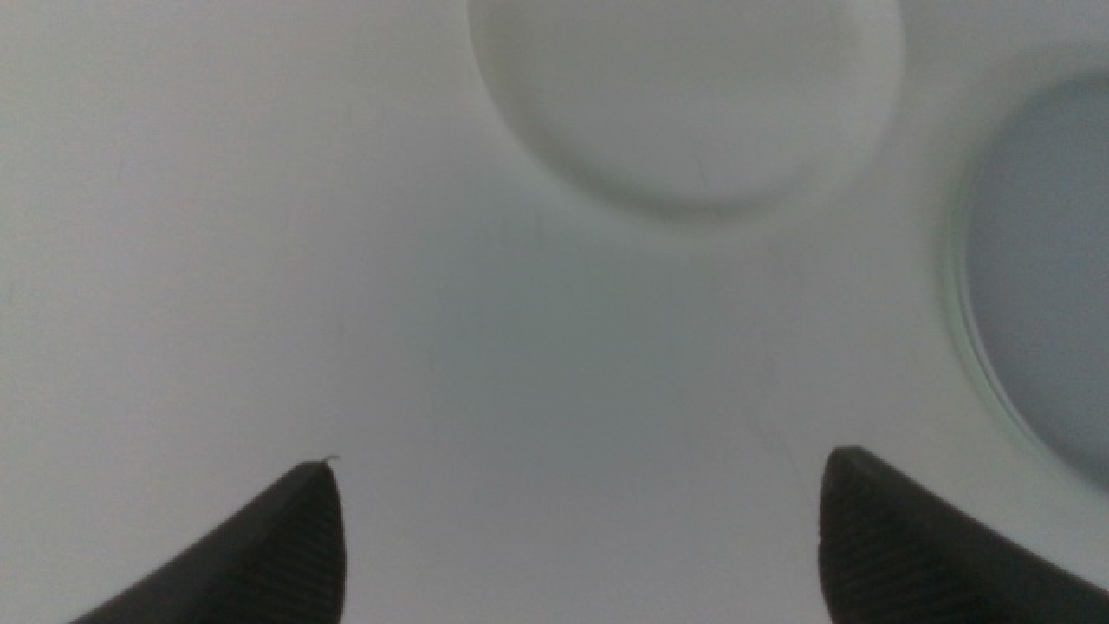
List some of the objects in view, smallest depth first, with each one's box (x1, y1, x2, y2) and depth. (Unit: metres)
1. gray round lid: [963, 78, 1109, 485]; 0.335 m
2. white plate: [470, 0, 903, 225]; 0.337 m

